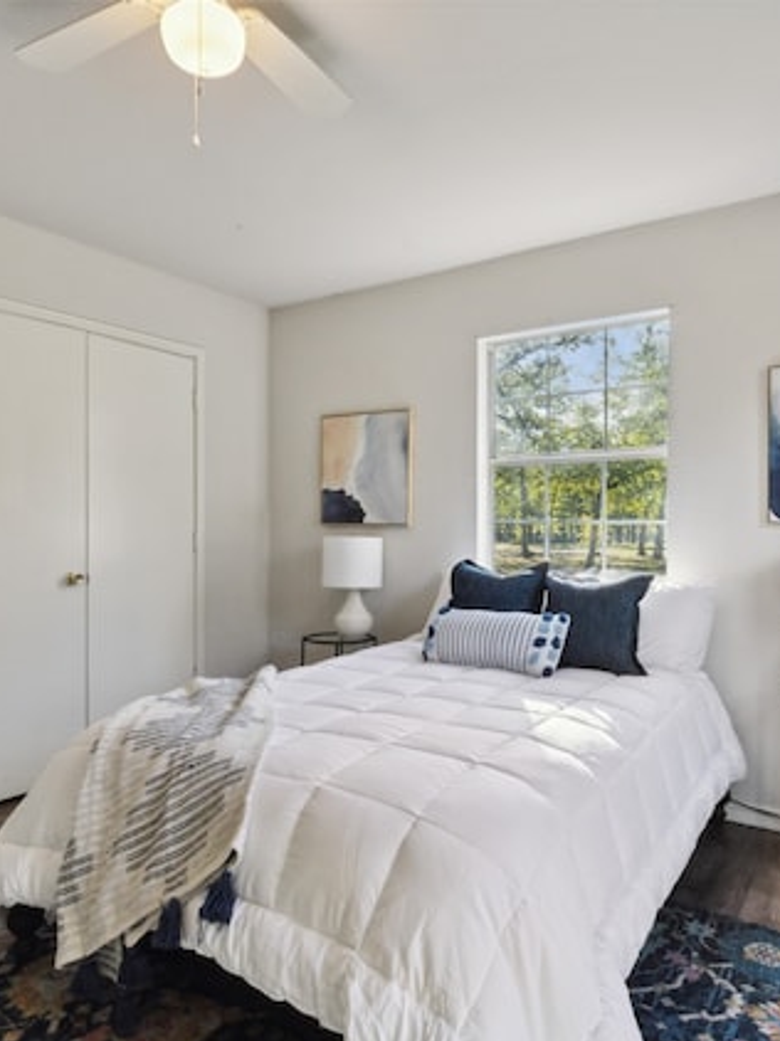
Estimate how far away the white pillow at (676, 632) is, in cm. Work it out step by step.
Endpoints: (677, 582), (677, 673)
Physical span: about 34.3 cm
Span in pixels = 673 - 582 = 91 px
Focal length: about 730 px
Depth = focal length * physical span / span in pixels = 730 * 34.3 / 91 = 275.2 cm
